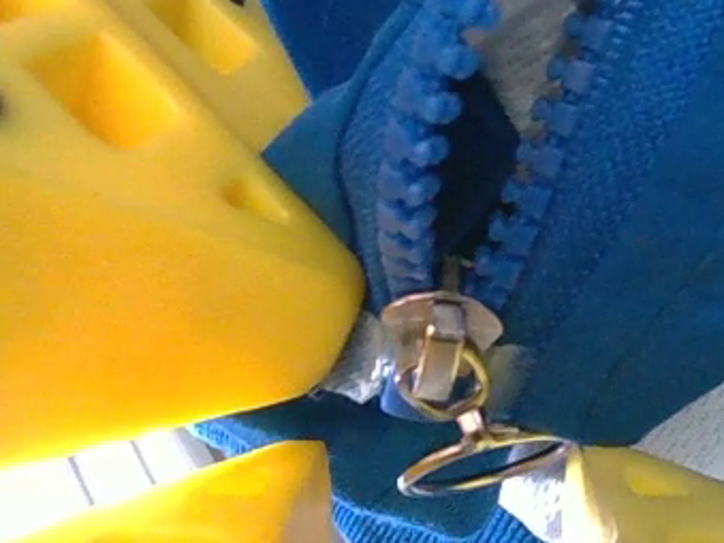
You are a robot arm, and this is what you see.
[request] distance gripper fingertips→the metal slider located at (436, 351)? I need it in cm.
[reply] 2.4 cm
